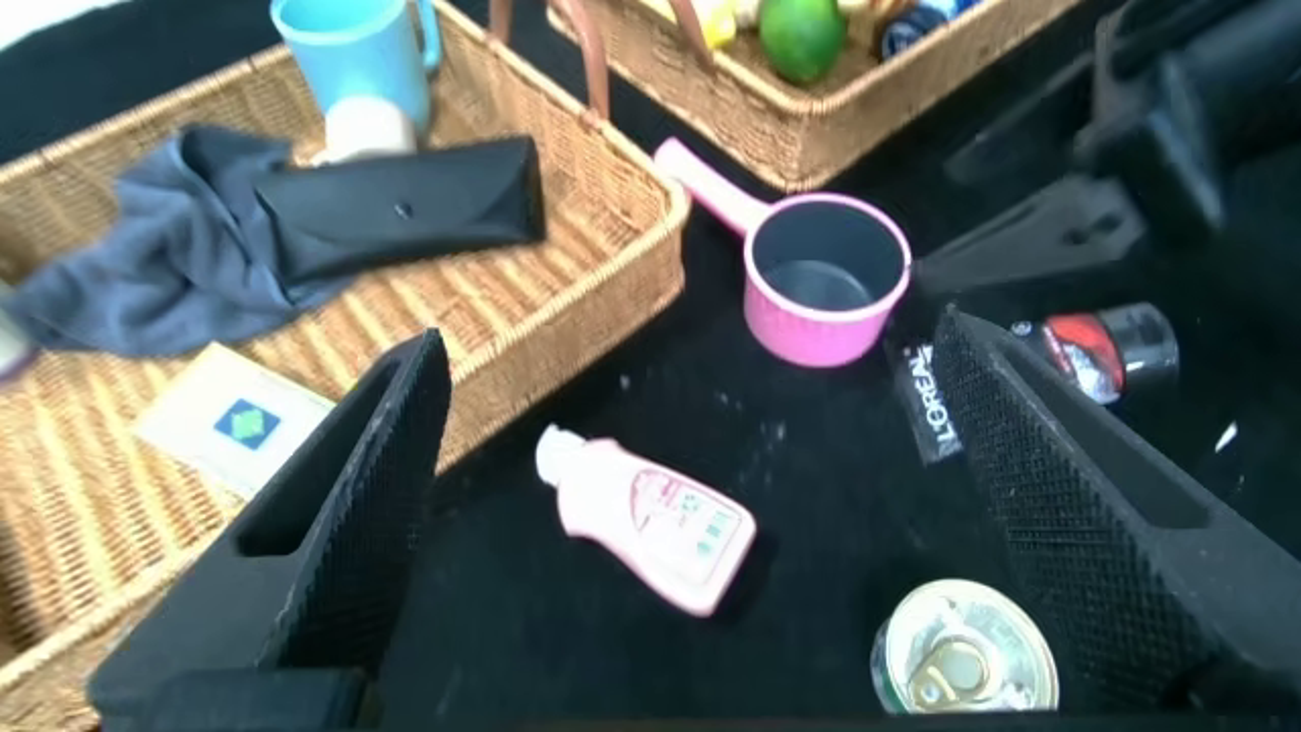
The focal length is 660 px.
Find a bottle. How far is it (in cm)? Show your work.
Location: (651, 517)
Edge pixels: (534, 456), (737, 572)
Size in pixels = √((737 - 534)² + (572 - 456)²) = 234 px
Real size ≈ 11.4 cm
Distance = focal length · real size / size in pixels = 660 · 11.4 / 234 = 32.2 cm
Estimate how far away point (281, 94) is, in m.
0.45
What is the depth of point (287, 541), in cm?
8.1
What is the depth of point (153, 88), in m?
0.53
